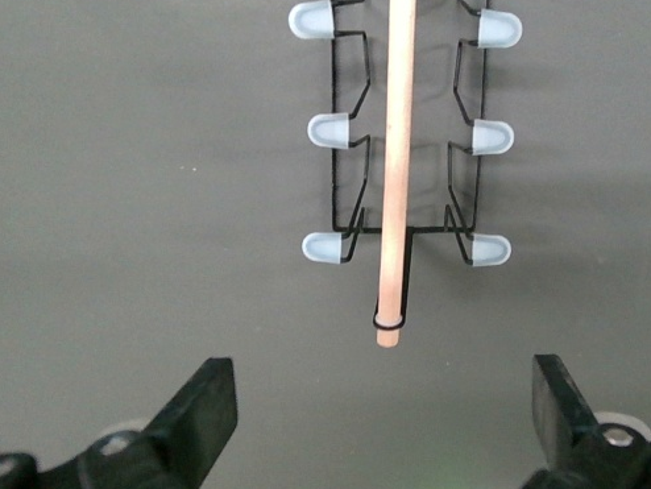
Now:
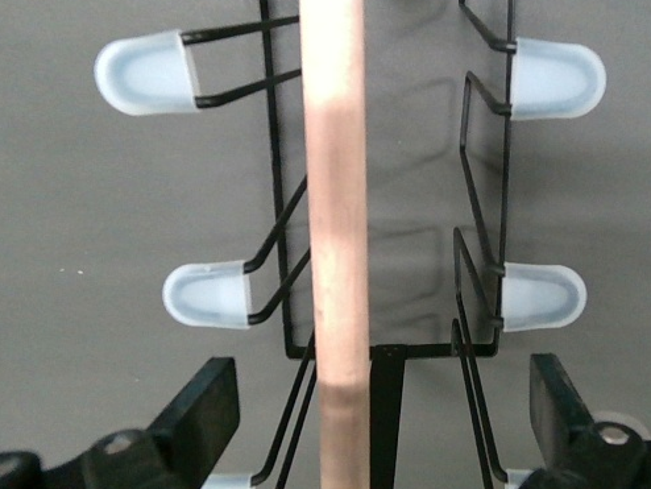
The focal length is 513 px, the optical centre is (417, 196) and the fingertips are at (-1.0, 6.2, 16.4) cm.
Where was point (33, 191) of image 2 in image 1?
[168, 111]
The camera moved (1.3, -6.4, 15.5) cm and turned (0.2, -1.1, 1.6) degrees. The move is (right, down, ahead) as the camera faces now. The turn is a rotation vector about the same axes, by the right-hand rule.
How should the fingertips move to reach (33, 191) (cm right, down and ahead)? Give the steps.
Match in image 1: (168, 111)
Lens distortion: small
With the camera's turn undone = (168, 111) rotated by (-0.2, 1.1, -1.6) degrees = (178, 120)
Parallax in x = 178 - 33 = 145 px
Pixels from centre = 178 - 417 = -239 px
Depth = (focal length * move right - pixels from centre * move ahead) / parallax = (513 * 1.3 - (-239) * 15.5) / 145 = (666.9 - (-3704.5)) / 145 = 4371.4 / 145 = 30.1 cm
Right of the camera: about -22.9 cm
Down from the camera: about -0.3 cm
Offset = (right, down, depth) - fingertips = (-22.9, -0.3, 30.1) - (-1.0, 6.2, 16.4) = (-21.9, -6.5, 13.7) cm
If I closed now, would that point be between the fingertips? no
